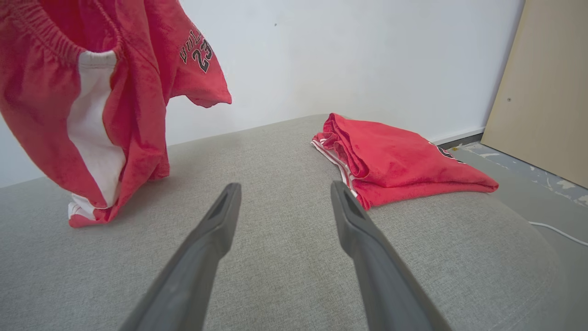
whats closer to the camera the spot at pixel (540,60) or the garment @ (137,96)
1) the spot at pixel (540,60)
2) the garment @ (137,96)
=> 2
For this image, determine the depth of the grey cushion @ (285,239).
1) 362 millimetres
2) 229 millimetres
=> 2
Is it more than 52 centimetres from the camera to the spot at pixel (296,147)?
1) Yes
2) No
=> 2
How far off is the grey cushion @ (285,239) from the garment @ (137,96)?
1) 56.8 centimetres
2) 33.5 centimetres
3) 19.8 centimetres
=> 3
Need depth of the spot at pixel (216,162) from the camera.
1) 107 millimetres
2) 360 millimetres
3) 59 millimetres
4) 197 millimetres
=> 2
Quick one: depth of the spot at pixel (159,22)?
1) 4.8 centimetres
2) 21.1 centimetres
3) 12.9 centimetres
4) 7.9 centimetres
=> 2
